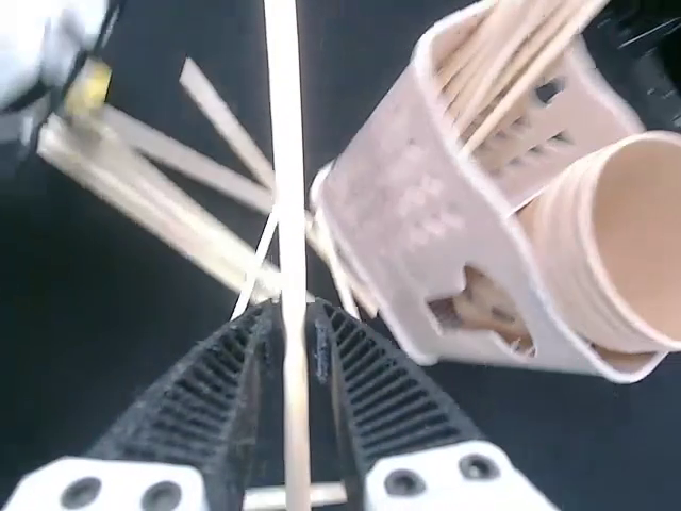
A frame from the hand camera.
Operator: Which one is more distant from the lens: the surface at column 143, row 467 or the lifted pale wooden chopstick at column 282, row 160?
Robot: The lifted pale wooden chopstick at column 282, row 160.
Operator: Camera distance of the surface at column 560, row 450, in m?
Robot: 0.335 m.
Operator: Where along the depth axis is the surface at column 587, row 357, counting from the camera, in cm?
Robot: 18.7 cm.
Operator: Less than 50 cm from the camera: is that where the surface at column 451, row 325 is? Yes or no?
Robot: Yes.
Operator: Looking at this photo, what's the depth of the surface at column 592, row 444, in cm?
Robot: 34.3 cm.
